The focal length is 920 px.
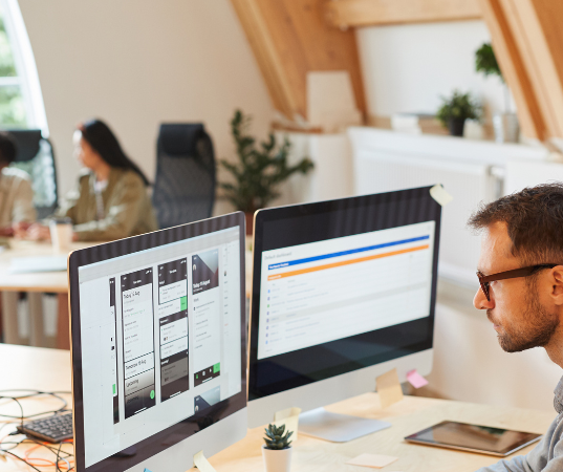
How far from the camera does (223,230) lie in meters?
1.69

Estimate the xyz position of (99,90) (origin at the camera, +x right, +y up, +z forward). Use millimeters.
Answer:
(-1186, 943, 6030)

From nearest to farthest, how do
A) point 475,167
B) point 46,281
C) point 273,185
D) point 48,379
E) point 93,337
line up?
point 93,337
point 48,379
point 46,281
point 475,167
point 273,185

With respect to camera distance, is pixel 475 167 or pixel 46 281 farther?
pixel 475 167

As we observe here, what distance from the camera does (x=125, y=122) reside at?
20.2 ft

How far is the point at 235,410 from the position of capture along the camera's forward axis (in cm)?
176

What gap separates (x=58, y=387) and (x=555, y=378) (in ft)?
7.27

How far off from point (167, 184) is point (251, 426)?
3.25 meters

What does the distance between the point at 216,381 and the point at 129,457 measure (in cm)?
27

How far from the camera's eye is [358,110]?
6100 mm

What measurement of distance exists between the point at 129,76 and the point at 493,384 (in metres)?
3.24

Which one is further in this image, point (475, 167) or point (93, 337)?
point (475, 167)

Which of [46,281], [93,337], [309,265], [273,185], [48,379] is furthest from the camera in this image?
[273,185]

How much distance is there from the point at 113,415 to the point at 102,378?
7cm

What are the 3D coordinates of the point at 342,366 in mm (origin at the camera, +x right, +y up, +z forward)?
(136, -292, 2054)

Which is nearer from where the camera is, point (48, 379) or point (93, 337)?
point (93, 337)

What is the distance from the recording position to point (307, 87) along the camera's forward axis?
5.93 m

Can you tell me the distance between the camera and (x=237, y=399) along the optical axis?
1760 millimetres

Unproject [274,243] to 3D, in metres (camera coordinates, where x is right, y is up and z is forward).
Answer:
(-0.02, -0.02, 1.87)

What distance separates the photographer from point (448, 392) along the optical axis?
4.63m

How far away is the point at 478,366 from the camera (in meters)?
4.37

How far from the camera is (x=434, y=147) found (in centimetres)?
489

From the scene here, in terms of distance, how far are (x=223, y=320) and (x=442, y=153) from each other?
3307 mm
